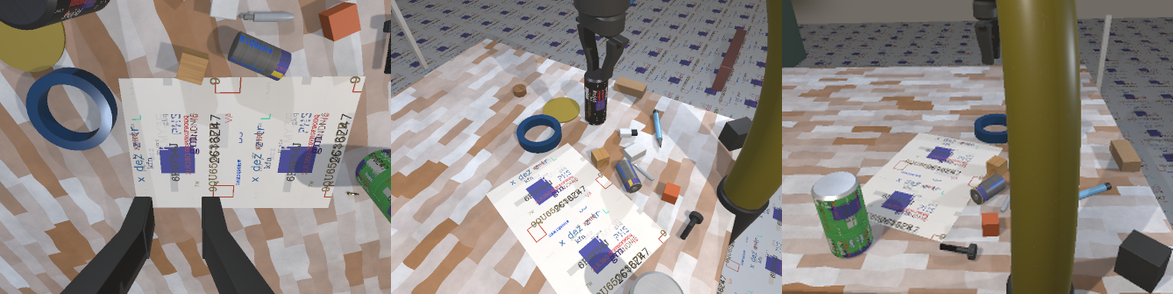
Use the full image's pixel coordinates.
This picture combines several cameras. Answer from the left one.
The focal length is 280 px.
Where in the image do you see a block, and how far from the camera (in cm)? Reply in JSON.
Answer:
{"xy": [192, 66], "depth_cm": 29.4}

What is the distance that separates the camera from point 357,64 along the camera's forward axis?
0.318 meters

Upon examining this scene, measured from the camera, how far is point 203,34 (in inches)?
11.96

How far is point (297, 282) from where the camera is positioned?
535 mm

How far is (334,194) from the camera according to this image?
42.2 cm

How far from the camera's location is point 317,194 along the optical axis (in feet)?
1.385

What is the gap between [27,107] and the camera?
329 millimetres

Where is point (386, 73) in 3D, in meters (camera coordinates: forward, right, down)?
(0.324, 0.227, -0.087)

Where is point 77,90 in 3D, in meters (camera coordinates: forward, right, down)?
(0.341, -0.147, -0.072)

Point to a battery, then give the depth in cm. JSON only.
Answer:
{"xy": [258, 56], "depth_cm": 28.4}

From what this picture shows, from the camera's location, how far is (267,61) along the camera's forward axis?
0.286 meters

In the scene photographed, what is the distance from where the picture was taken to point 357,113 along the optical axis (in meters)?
0.351

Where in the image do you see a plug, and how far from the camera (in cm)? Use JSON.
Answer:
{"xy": [269, 17], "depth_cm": 28.5}
